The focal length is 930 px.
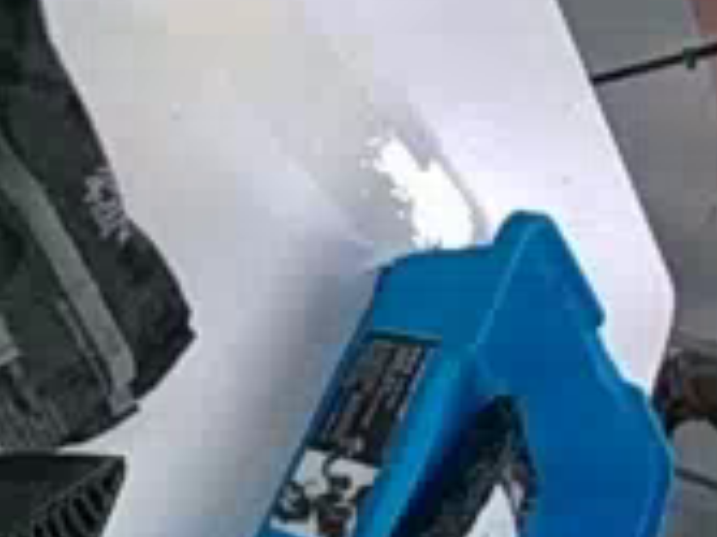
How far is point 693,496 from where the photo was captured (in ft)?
7.03

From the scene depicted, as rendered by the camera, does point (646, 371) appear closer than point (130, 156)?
No

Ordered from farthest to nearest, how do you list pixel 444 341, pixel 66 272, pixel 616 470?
pixel 616 470
pixel 444 341
pixel 66 272

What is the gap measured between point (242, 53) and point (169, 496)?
162 mm

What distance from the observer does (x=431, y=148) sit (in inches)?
17.84

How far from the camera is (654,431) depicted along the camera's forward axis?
0.58 metres

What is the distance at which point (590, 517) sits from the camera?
0.61 metres

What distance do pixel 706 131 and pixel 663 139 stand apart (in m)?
0.47

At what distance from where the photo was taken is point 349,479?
366mm

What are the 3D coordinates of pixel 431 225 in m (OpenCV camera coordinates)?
(0.038, -0.022, 0.464)

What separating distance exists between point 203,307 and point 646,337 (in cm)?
51.6

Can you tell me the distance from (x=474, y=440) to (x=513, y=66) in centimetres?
20.3

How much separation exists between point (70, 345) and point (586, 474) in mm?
417

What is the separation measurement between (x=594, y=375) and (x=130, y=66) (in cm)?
30.5

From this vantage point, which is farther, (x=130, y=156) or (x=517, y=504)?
(x=517, y=504)

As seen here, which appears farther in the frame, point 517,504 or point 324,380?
point 517,504

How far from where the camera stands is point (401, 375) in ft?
1.25

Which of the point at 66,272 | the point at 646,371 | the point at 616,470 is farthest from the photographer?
the point at 646,371

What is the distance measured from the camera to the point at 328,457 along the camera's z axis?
1.254 ft

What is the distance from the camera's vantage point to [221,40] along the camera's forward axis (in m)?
0.33

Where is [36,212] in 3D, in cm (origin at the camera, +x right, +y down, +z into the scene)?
(-9.0, -1.6, 27.5)

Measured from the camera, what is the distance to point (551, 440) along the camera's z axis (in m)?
0.59

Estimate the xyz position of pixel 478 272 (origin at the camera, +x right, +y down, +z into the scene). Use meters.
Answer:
(0.051, 0.001, 0.385)
